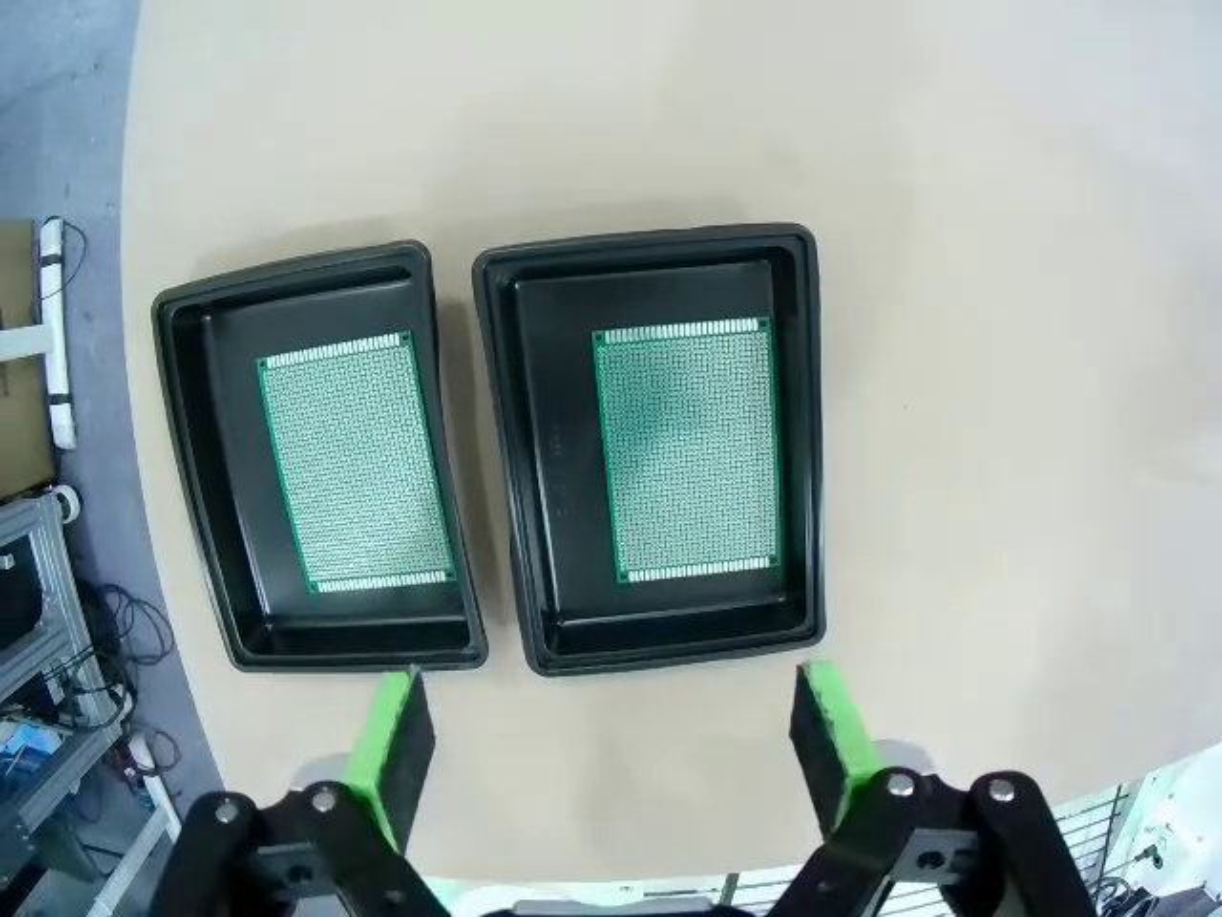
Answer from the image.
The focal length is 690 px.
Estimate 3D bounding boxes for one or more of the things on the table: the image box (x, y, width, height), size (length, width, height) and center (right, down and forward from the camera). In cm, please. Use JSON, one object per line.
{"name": "black plastic tray", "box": [153, 243, 334, 428], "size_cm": [19.0, 13.4, 3.5], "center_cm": [-13.2, 0.7, 29.5]}
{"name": "black plastic tray", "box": [474, 224, 351, 450], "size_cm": [19.1, 13.9, 3.1], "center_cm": [2.2, 0.0, 30.0]}

